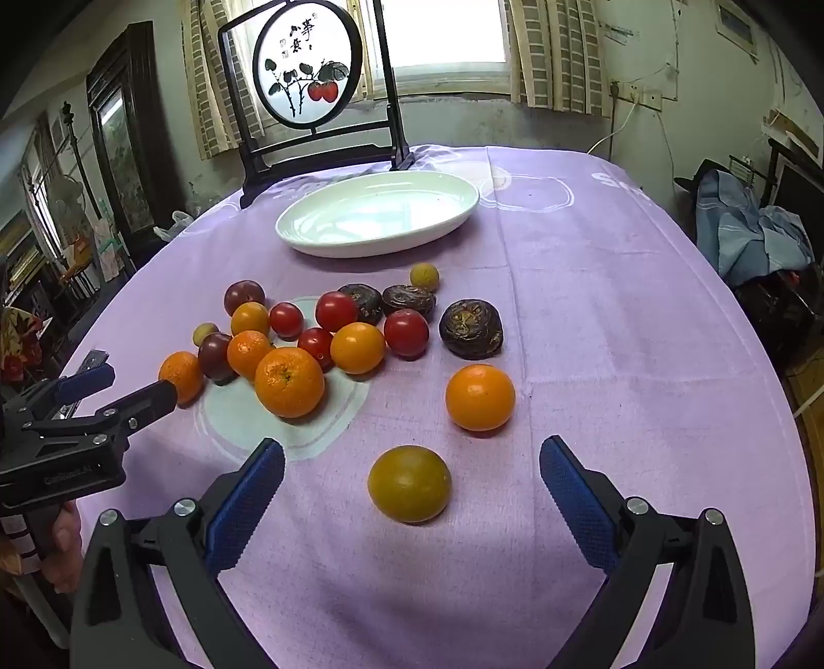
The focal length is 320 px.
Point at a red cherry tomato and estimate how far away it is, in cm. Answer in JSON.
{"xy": [405, 328], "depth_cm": 20.8}
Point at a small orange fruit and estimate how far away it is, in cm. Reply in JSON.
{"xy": [290, 382], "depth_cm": 17.8}
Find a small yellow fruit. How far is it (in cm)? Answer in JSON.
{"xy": [425, 275], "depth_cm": 26.3}
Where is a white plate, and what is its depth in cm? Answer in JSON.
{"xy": [387, 212], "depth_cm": 39.5}
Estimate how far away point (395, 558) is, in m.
0.133
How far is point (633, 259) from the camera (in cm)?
27.1
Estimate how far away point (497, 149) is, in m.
0.553
